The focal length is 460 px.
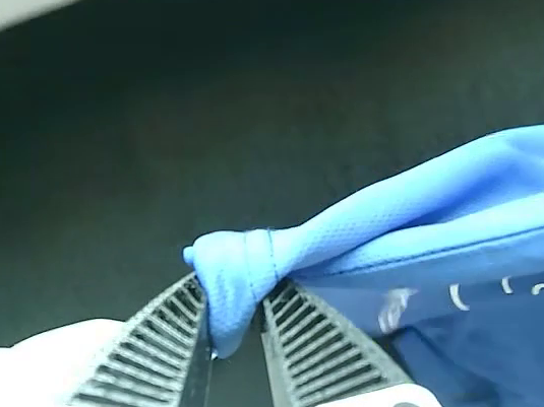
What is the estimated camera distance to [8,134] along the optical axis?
1.539 feet

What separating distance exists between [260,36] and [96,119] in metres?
0.18

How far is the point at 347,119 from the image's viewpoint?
39.7 cm

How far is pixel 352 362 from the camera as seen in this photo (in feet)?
0.30

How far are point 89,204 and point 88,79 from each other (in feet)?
0.44

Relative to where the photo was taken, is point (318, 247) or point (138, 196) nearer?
point (318, 247)

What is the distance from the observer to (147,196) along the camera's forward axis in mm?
413

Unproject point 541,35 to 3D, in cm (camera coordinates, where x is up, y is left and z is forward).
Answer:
(14.1, -22.4, 38.4)

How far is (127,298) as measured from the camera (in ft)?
1.26

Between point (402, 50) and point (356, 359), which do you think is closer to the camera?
point (356, 359)

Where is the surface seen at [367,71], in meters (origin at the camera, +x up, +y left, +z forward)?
(0.116, -0.084, 0.407)

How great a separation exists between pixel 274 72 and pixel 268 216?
0.14 metres

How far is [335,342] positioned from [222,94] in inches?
14.28

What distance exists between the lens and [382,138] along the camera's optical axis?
15.14 inches

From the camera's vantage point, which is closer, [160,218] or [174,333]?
[174,333]

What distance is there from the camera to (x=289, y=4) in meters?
0.45

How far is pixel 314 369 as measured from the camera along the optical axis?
0.09 meters

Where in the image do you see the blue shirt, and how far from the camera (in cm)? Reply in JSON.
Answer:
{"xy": [241, 269], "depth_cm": 12.1}
